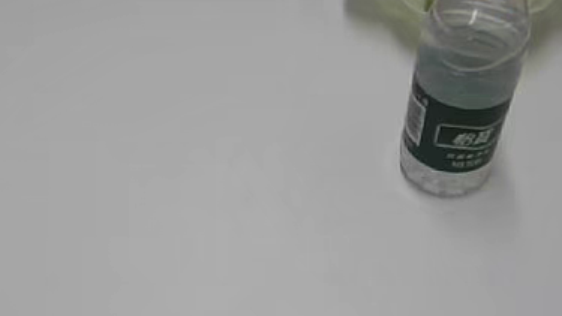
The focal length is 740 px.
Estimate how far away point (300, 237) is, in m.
0.43
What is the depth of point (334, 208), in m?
0.45
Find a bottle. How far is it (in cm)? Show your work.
Position in the image: (475, 35)
Opposite edges: (420, 37), (520, 62)
Span in pixels = √((520 - 420)² + (62 - 37)²) = 103 px
Real span ≈ 5.4 cm
Depth = focal length · real span / span in pixels = 740 · 5.4 / 103 = 38.8 cm
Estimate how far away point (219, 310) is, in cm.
39.5
